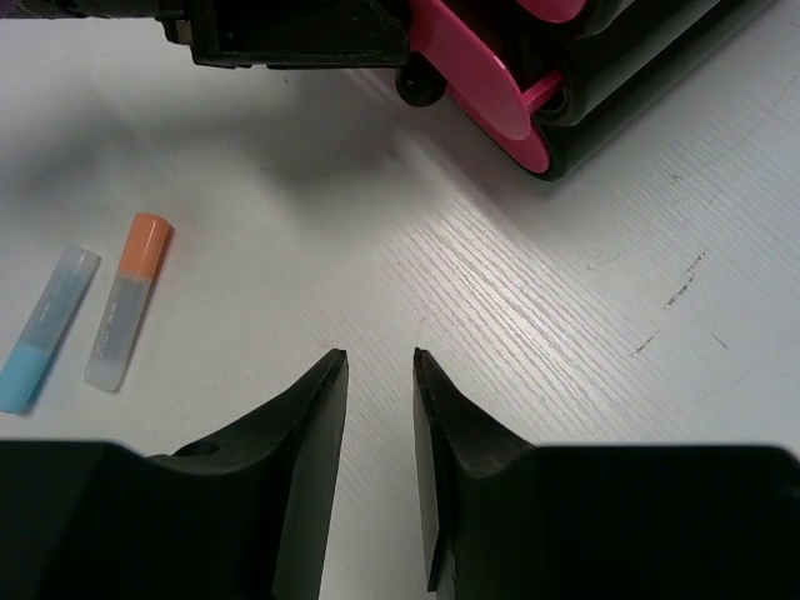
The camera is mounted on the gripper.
Measured from the camera, the orange marker at pixel (145, 244) is 12.6 inches away.
For alignment with the orange marker at pixel (145, 244), the direction of travel is left.
To bring the tool in line with the blue marker at pixel (29, 359), nudge it left.
